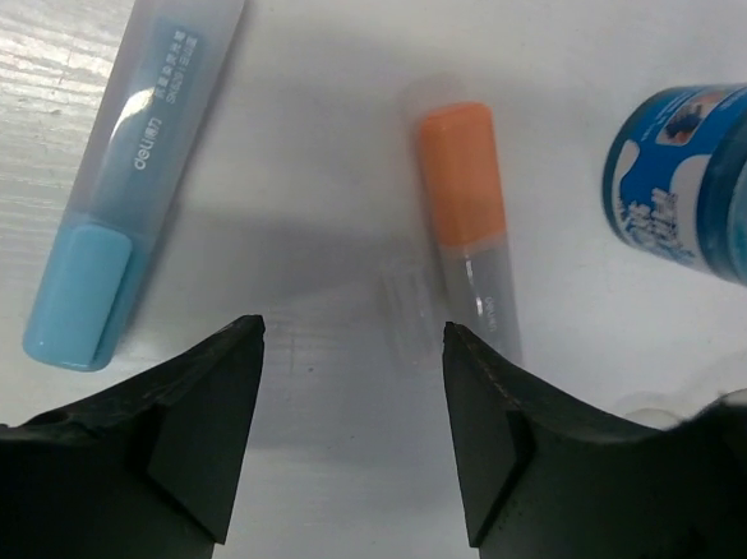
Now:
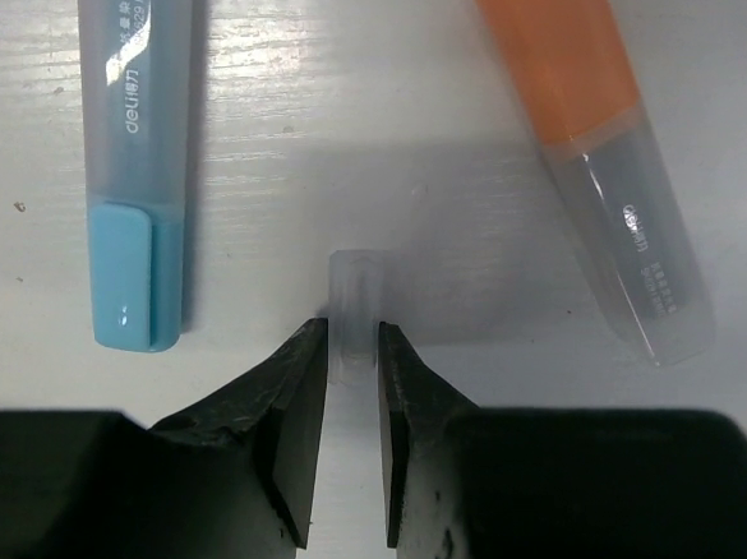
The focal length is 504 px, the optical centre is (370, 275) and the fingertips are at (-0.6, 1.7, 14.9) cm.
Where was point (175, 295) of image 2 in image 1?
[123, 318]
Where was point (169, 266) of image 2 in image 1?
[130, 290]
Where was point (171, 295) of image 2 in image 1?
[123, 317]
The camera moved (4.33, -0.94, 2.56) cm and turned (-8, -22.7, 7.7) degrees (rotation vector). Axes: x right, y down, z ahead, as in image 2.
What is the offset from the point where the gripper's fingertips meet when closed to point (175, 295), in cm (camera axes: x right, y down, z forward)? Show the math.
Same point in image 1: (123, 318)
Lens distortion: small
Corrected for the turn = (123, 318) rotated by (8, 22.7, -7.7) degrees = (343, 263)
Disparity in x = 343 − 175 = 168 px
Pixels from centre = 343 − 370 = -27 px
Depth = (focal length × move right − pixels from centre × move ahead) ÷ disparity = (504 × 4.33 − (-27) × 2.56) ÷ 168 = (2182.32 − (-69.12)) ÷ 168 = 2251.44 ÷ 168 = 13.4 cm
Right of the camera = (x − centre x) × depth ÷ focal length = (175 − 370) × 13.4 ÷ 504 = -5.2 cm
Down from the camera = (y − centre y) × depth ÷ focal length = (295 − 275) × 13.4 ÷ 504 = 0.5 cm
From the fingertips = (right, down, depth) − fingertips = (-5.2, 0.5, 13.4) − (-0.6, 1.7, 14.9) = (-4.6, -1.2, -1.5) cm
Is that point where the fingertips would close? no
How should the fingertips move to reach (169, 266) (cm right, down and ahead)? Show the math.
Same point in image 1: (130, 290)
Lens distortion: small
Corrected for the turn = (130, 290) rotated by (8, 22.7, -7.7) degrees = (344, 237)
Disparity in x = 344 − 169 = 175 px
Pixels from centre = 344 − 370 = -26 px
Depth = (focal length × move right − pixels from centre × move ahead) ÷ disparity = (504 × 4.33 − (-26) × 2.56) ÷ 175 = (2182.32 − (-66.56)) ÷ 175 = 2248.88 ÷ 175 = 12.9 cm
Right of the camera = (x − centre x) × depth ÷ focal length = (169 − 370) × 12.9 ÷ 504 = -5.1 cm
Down from the camera = (y − centre y) × depth ÷ focal length = (266 − 275) × 12.9 ÷ 504 = -0.2 cm
From the fingertips = (right, down, depth) − fingertips = (-5.1, -0.2, 12.9) − (-0.6, 1.7, 14.9) = (-4.5, -1.9, -2.0) cm
Is that point where the fingertips would close? no
